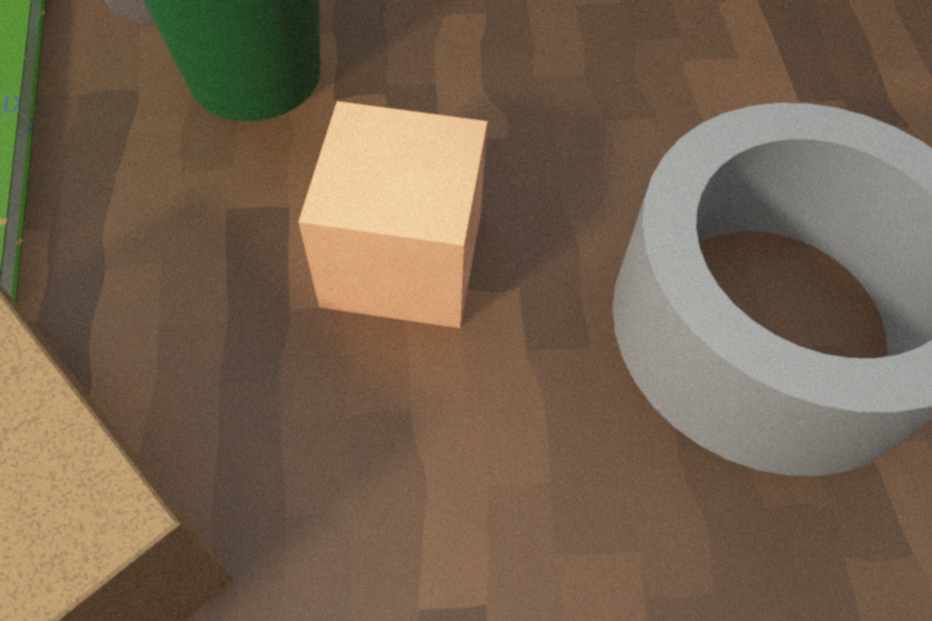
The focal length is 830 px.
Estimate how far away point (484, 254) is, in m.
0.29
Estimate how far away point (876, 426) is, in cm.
21.7
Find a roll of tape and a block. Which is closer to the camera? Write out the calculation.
Roll of tape: pixel (732, 360), depth: about 21.5 cm
Block: pixel (395, 212), depth: about 23.7 cm
Compare the depths: 21.5 < 23.7
Closer to the camera: roll of tape
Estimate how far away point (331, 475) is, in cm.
24.6
